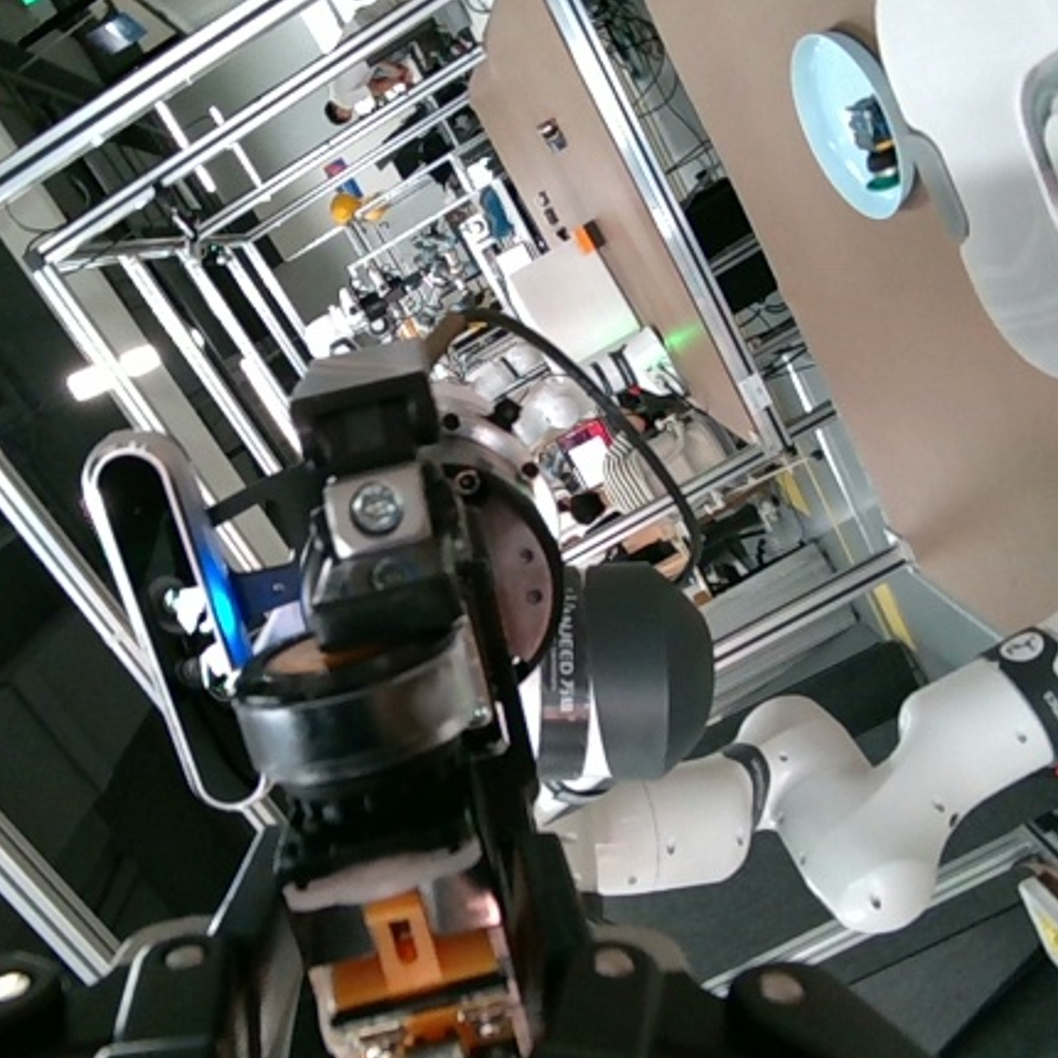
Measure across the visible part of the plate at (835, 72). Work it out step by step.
True size ≈ 17.2 cm
Opposite edges: (817, 36), (888, 214)
Size in pixels = sqrt((888 - 817)^2 + (214 - 36)^2) = 192 px
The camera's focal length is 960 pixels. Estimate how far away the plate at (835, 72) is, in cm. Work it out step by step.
Distance = focal length * true size / size in pixels = 960 * 17.2 / 192 = 86.0 cm
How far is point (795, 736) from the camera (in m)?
0.905
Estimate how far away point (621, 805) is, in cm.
84.7
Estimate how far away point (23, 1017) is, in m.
0.104
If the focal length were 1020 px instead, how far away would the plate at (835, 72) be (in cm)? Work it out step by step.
Distance = focal length * true size / size in pixels = 1020 * 17.2 / 192 = 91.4 cm
